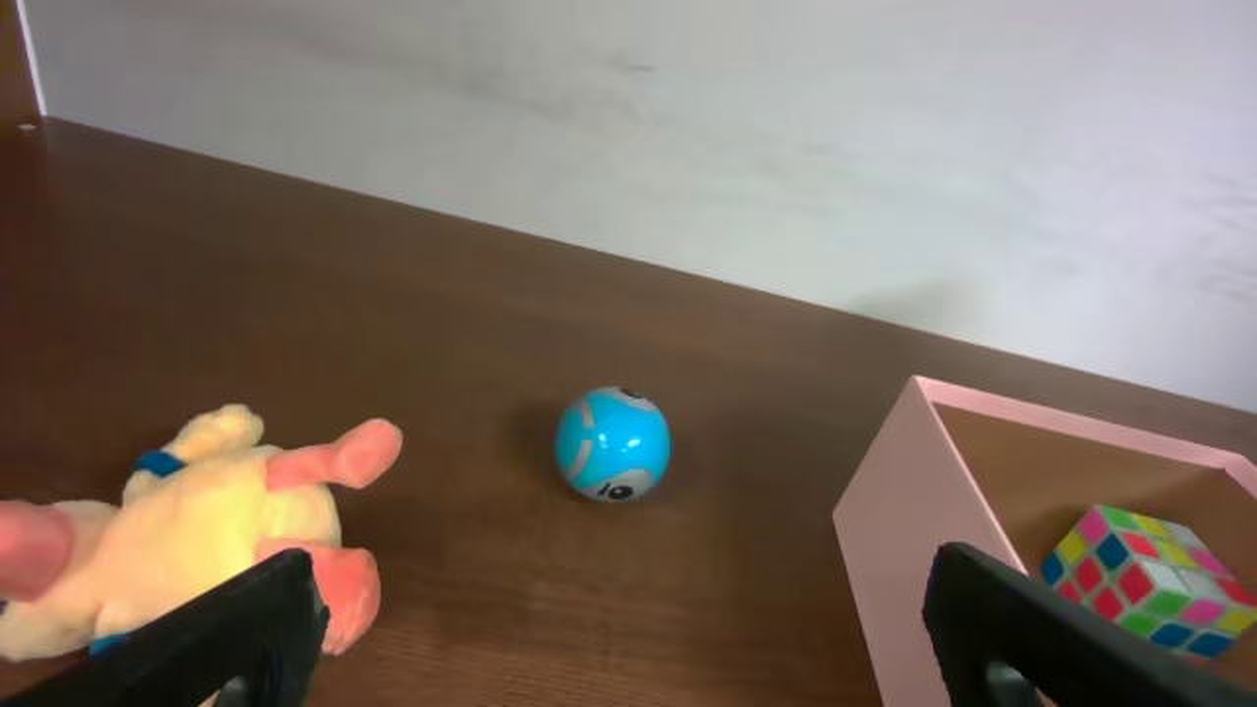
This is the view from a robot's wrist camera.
Operator: Reading the photo left to right like a line of English text, do you come to the colourful puzzle cube near [1132, 566] after or before the photo's centre? Answer in JSON.
Robot: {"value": "after"}
Operator: Tap the colourful puzzle cube near [1132, 566] on its side nearest the blue ball. Does it scoot right or left as the camera sees it? Answer in JSON.
Robot: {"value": "right"}
Operator: A scanner reads this picture one horizontal line at a time, beginning with the top line. Which of the colourful puzzle cube near [1132, 566] or the blue ball does it reach first? Answer in JSON.
Robot: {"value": "the blue ball"}
